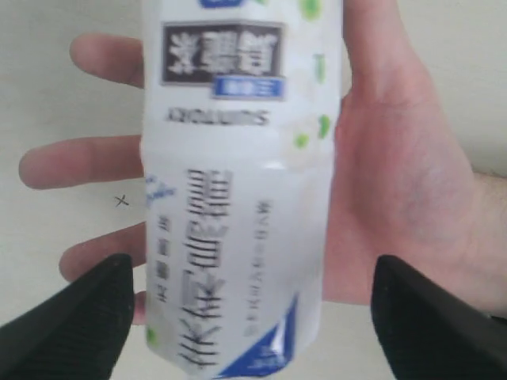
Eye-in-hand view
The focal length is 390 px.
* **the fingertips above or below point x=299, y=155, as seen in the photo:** below
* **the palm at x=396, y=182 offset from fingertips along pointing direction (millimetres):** 18
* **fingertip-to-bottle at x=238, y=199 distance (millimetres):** 40
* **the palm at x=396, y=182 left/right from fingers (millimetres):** right by 46
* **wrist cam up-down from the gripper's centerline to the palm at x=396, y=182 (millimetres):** up by 26
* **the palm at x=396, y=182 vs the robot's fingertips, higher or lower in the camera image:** higher
